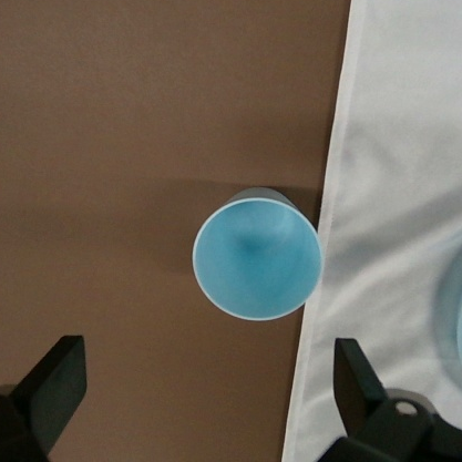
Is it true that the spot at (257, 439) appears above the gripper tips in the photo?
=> no
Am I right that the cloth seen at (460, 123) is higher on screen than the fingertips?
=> yes
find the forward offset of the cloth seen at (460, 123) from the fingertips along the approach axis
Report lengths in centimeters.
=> 15.8
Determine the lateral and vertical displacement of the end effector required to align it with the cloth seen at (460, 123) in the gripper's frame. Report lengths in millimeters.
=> right by 174 and up by 105
